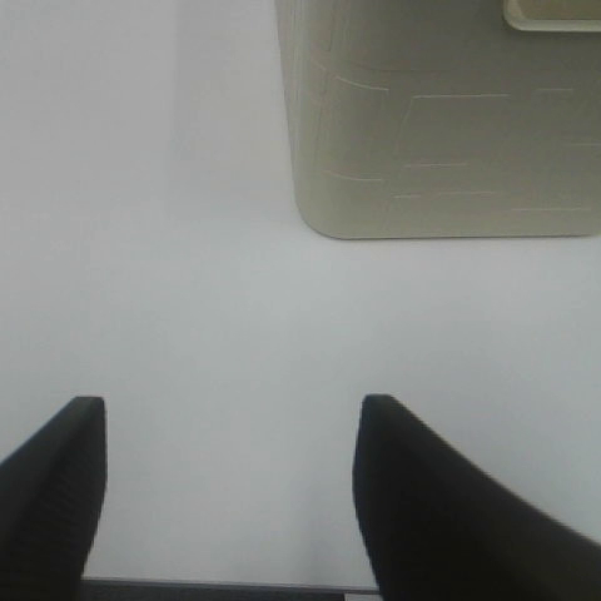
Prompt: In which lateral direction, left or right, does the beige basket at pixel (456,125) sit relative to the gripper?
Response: right

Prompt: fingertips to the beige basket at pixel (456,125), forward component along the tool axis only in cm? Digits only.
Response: 21.6

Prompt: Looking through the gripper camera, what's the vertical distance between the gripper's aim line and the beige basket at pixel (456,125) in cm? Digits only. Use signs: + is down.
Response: -3.2

